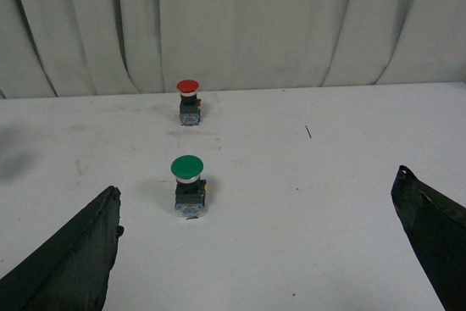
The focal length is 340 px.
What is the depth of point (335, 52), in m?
0.652
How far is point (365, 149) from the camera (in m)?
0.536
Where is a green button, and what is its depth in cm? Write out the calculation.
Location: (187, 167)
Endpoints: (171, 167), (202, 167)
Apparent size = 202 - 171 = 31 px
Physical size ≈ 3.6 cm
Depth = focal length * physical size / apparent size = 340 * 3.6 / 31 = 39.5 cm
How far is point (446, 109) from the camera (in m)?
0.628
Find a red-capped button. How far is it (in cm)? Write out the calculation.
Location: (187, 86)
Endpoints: (177, 86), (198, 86)
Apparent size = 198 - 177 = 21 px
Physical size ≈ 3.6 cm
Depth = focal length * physical size / apparent size = 340 * 3.6 / 21 = 58.3 cm
